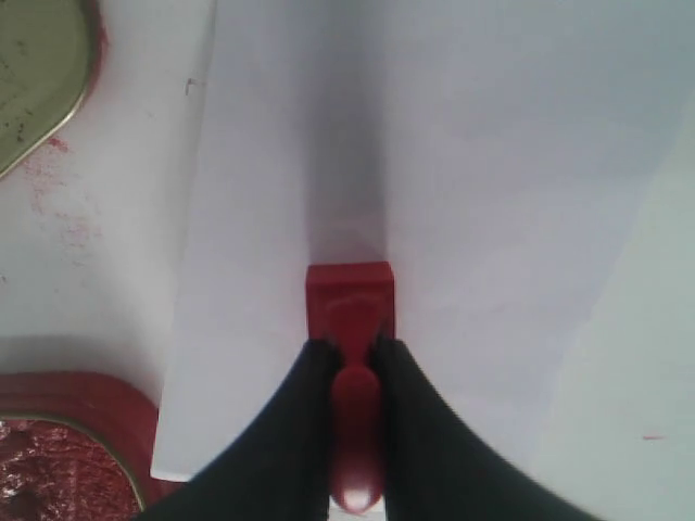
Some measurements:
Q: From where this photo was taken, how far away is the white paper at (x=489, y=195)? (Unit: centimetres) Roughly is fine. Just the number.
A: 14
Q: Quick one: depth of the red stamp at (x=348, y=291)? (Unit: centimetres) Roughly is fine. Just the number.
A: 12
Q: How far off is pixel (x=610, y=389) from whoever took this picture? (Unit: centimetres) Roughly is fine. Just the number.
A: 15
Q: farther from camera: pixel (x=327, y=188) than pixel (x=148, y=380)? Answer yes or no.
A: no
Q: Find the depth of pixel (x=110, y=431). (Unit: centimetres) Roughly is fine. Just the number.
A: 16
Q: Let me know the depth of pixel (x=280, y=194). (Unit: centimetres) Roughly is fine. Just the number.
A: 14
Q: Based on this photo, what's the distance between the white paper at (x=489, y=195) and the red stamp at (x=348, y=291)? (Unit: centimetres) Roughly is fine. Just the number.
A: 5
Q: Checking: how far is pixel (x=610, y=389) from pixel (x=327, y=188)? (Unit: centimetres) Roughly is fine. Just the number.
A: 9
